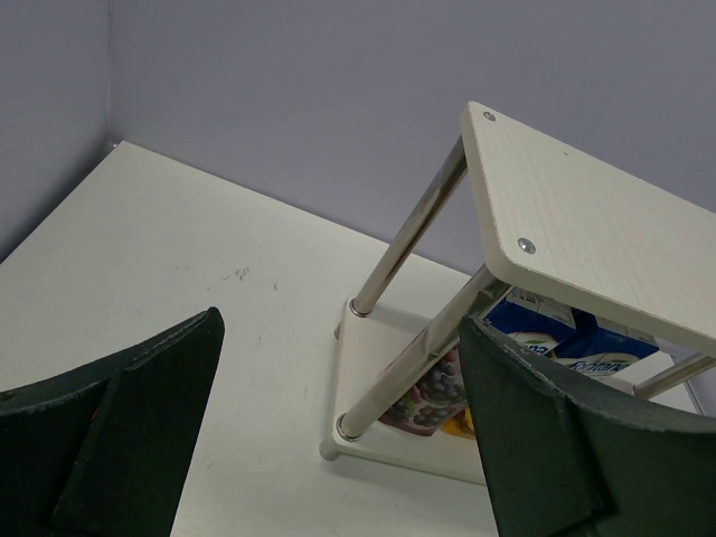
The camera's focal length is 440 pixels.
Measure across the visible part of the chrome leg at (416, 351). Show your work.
Actual size ≈ 2.6 cm
Edge pixels: (408, 343), (431, 366)
Size in the image = √((431 - 408)² + (366 - 343)²) = 33 px
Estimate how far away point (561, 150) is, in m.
0.384
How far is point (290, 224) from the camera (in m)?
0.706
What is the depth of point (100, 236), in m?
0.557
